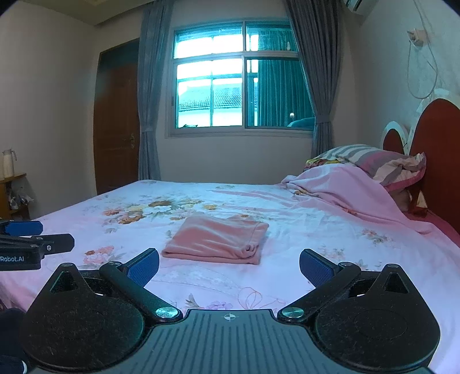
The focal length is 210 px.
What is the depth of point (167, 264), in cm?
49.1
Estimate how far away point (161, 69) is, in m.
2.021
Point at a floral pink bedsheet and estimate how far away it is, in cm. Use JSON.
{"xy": [115, 225], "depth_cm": 72.5}
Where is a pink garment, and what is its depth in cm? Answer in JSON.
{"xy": [203, 238], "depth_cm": 57.4}
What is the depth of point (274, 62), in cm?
198.9
